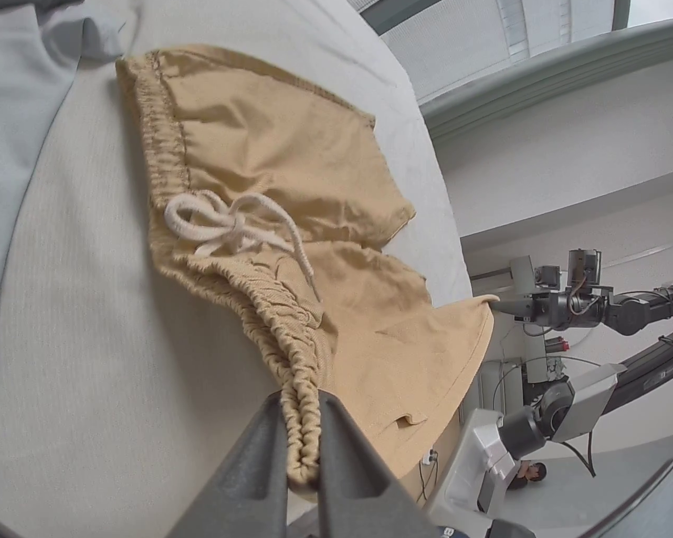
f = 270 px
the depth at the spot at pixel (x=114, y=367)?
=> 11.9 centimetres
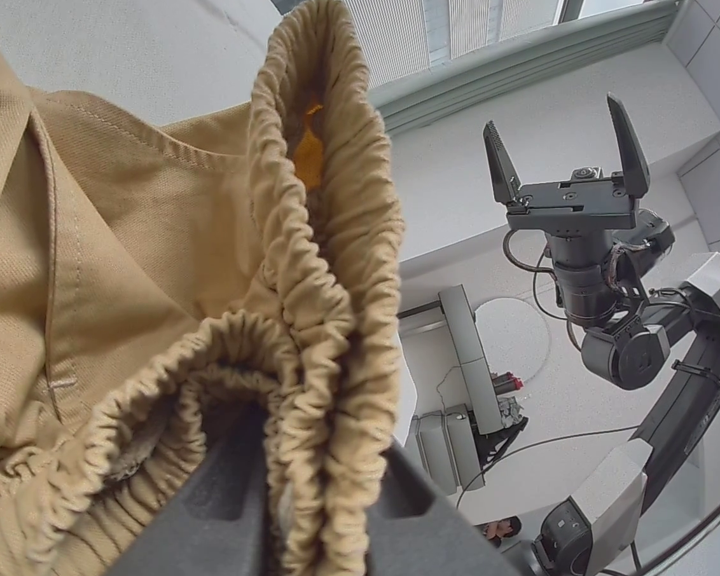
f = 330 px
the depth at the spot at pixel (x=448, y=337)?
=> 251.1 centimetres
